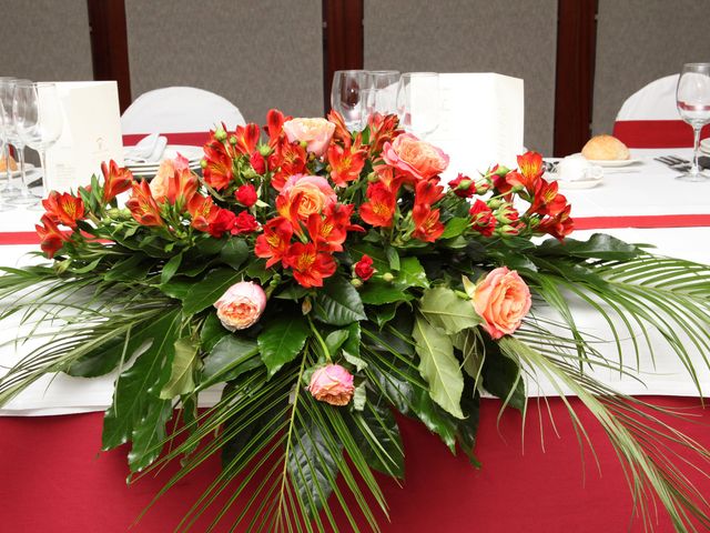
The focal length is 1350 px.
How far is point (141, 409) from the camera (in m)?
1.898
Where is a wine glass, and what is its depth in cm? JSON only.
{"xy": [38, 118], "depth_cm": 254.7}
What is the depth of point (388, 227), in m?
1.957
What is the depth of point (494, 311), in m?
1.874
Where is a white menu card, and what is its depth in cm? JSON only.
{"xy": [84, 133], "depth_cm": 261.4}
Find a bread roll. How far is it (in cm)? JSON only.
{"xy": [606, 149], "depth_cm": 310.2}
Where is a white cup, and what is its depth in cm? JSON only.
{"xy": [578, 169], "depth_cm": 288.1}
